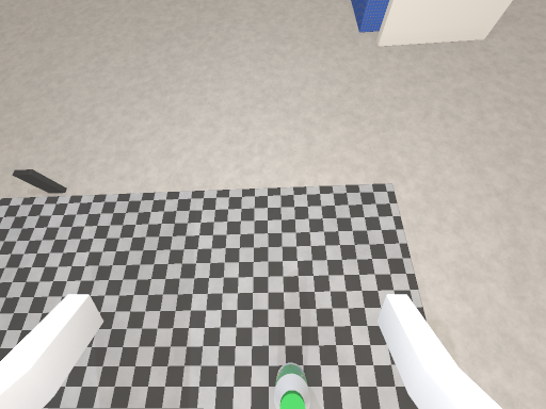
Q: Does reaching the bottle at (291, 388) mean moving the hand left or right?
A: right
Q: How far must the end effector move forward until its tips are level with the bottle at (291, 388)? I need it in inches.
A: 3.7 inches
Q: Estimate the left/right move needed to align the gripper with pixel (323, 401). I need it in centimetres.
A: right by 9.4 centimetres
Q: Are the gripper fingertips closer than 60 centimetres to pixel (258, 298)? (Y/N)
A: Y
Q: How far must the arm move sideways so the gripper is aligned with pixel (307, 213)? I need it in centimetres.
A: right by 9.0 centimetres
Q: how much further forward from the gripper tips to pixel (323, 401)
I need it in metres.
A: 0.121 metres
